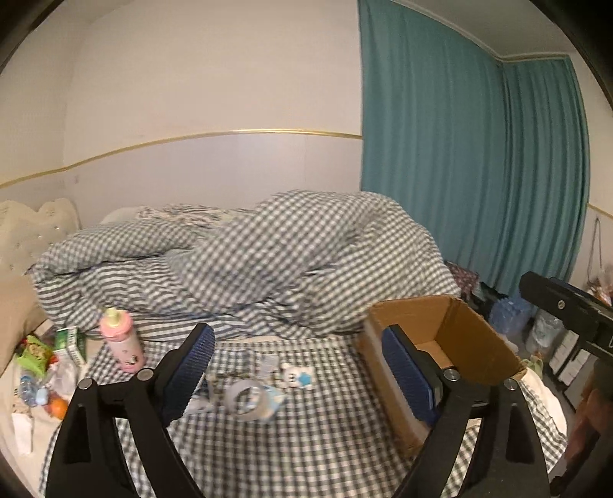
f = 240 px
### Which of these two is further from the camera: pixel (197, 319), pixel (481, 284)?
pixel (481, 284)

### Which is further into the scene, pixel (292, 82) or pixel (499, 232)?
pixel (499, 232)

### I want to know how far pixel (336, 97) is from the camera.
about 110.3 centimetres

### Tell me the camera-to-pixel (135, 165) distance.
about 108.4 centimetres

